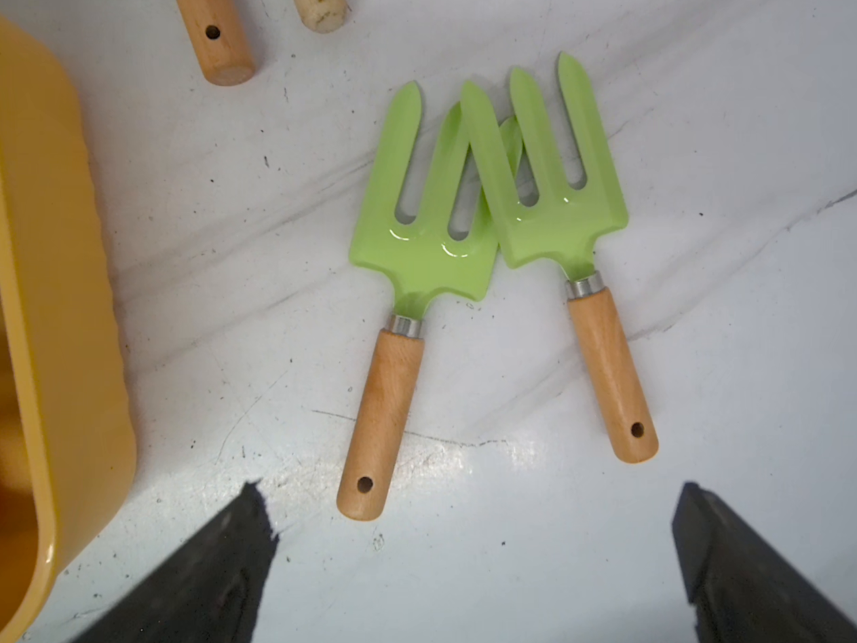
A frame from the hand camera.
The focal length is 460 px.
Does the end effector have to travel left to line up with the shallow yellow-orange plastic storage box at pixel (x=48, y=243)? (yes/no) Yes
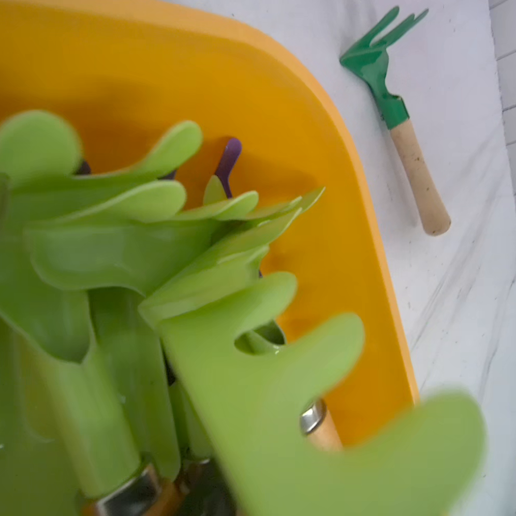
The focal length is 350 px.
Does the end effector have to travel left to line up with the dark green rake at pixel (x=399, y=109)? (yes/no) No
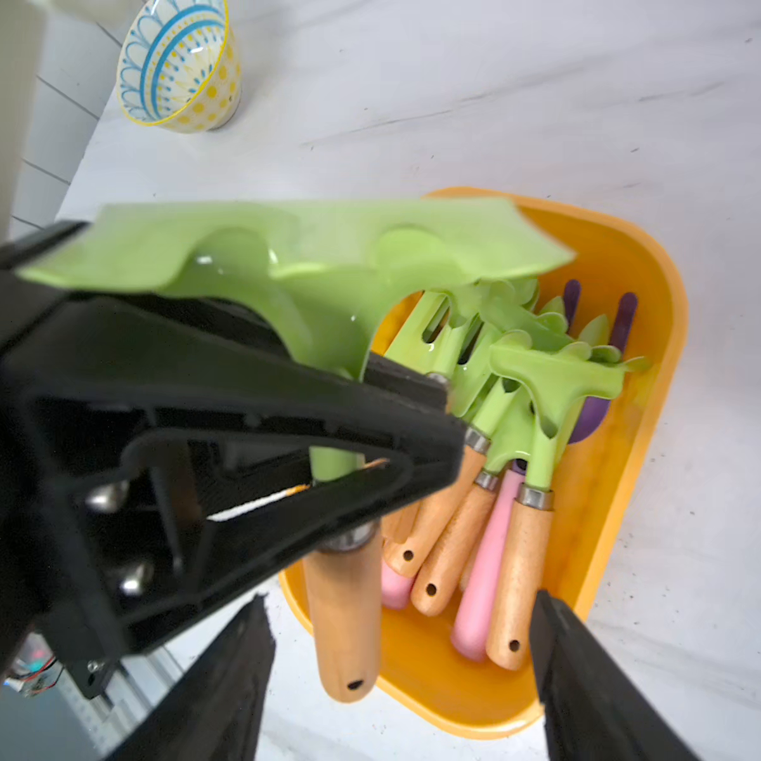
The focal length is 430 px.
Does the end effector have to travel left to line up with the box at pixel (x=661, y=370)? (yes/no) No
